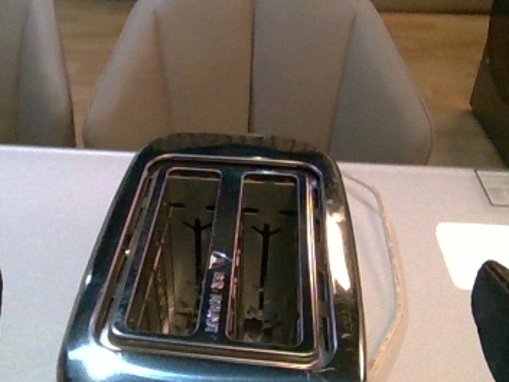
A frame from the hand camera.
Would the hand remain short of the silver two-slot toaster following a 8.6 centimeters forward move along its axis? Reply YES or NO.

YES

